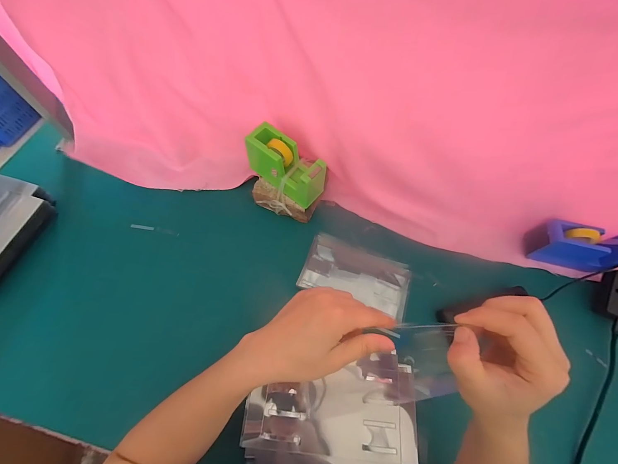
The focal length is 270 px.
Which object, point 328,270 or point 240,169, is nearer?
point 328,270

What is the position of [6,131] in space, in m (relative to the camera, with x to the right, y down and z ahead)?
(-1.864, -0.618, 1.638)

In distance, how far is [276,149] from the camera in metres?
0.408

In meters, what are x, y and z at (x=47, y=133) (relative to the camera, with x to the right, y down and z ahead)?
(-0.525, -0.198, 0.535)

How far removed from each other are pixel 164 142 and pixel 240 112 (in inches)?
6.22

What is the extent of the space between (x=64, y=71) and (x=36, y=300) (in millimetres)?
372

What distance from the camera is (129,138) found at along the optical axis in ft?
1.610

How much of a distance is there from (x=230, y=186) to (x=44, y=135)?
15.57 inches

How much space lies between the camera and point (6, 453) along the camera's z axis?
63.5 centimetres

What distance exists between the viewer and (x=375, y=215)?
19.95 inches

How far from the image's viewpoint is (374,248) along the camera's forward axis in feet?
1.620

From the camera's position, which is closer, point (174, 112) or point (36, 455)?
point (174, 112)

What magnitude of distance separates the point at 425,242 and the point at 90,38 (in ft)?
2.075

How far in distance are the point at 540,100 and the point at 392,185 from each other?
217mm

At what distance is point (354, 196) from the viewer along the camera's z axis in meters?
0.519

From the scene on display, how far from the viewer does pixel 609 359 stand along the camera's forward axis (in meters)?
0.422

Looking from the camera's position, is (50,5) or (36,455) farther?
(36,455)

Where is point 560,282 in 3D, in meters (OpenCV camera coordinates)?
(0.440, 0.089, 0.466)

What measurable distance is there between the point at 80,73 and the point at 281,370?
21.96 inches

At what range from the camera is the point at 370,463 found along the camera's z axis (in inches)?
12.64

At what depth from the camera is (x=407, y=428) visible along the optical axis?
0.328 m
